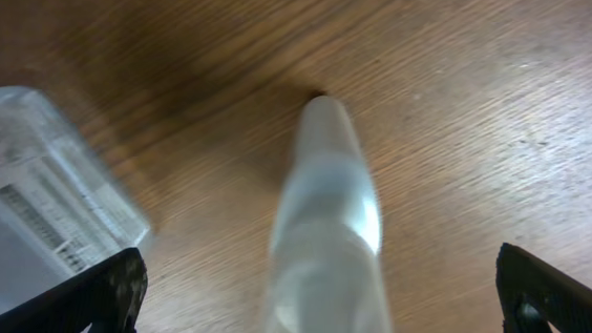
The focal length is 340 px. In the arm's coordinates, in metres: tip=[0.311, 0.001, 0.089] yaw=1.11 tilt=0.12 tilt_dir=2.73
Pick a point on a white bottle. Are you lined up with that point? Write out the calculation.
White bottle: at (325, 296)
Where the gripper would land: (306, 267)
Error right in the picture: about 0.004 m
Error up in the picture: about 0.007 m (measured parallel to the ground, though from here the point appears below the landing spot)
Picture right, in the arm's axes = (cos(yaw), sin(yaw)) = (cos(1.11), sin(1.11)) = (0.445, 0.896)
Picture up, in the arm's axes = (-sin(yaw), cos(yaw)) = (-0.896, 0.445)
Move = error right * picture right + error up * picture up = 0.004 * (0.445, 0.896) + 0.007 * (-0.896, 0.445) = (-0.004, 0.007) m
Goal = tip + move = (0.311, 0.001) + (-0.004, 0.007) = (0.307, 0.008) m
Length of the move = sqrt((-0.004)^2 + 0.007^2) = 0.008 m
Lined up (within 0.02 m)? 0.008 < 0.02, so yes
